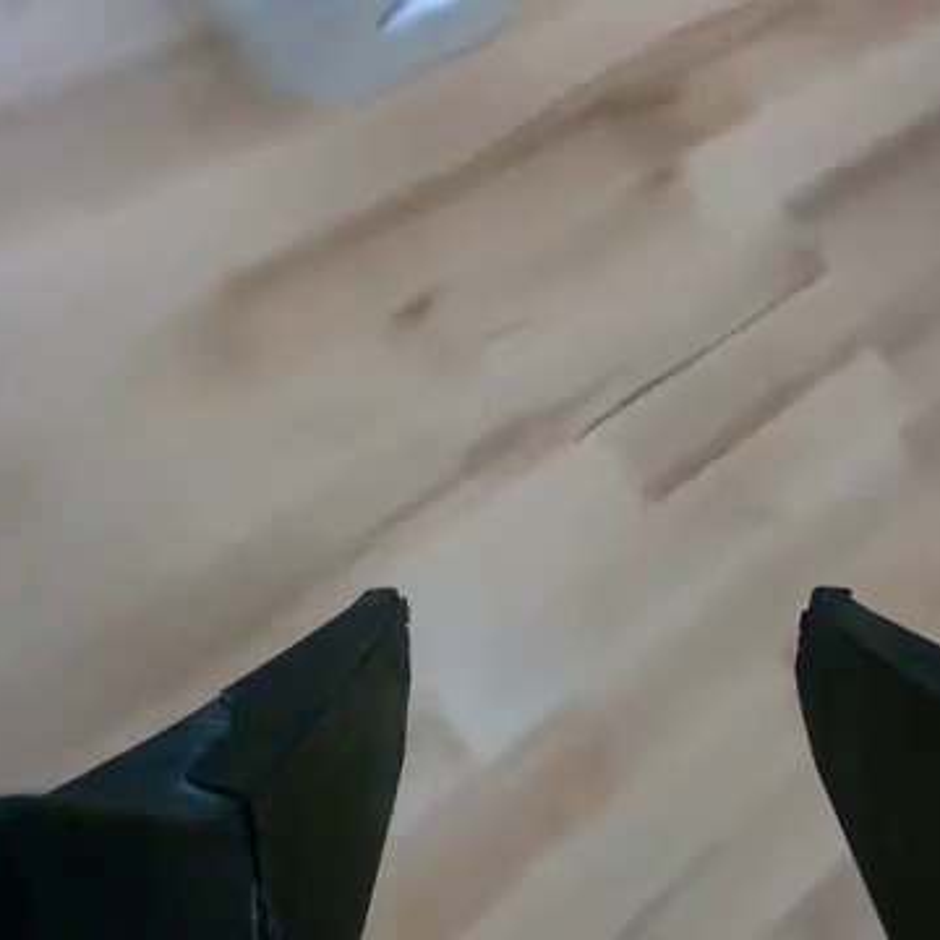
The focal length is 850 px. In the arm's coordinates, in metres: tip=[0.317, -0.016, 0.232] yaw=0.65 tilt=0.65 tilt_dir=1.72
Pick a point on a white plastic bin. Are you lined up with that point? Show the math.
White plastic bin: pixel (332, 50)
Going straight down, the gripper lands at: (348, 651)
Gap right in the picture: about -0.021 m
Gap up in the picture: about 0.236 m
Picture right, in the arm's axes = (cos(yaw), sin(yaw)) = (cos(0.65), sin(0.65)) = (0.796, 0.605)
Picture up, in the arm's axes = (-sin(yaw), cos(yaw)) = (-0.605, 0.796)
Move = gap right * picture right + gap up * picture up = -0.021 * (0.796, 0.605) + 0.236 * (-0.605, 0.796) = (-0.159, 0.175) m
New position = tip + move = (0.317, -0.016) + (-0.159, 0.175) = (0.158, 0.159) m
Distance to move = sqrt((-0.159)^2 + 0.175^2) = 0.236 m
Lined up (within 0.02 m)? 0.236 >= 0.02, so no
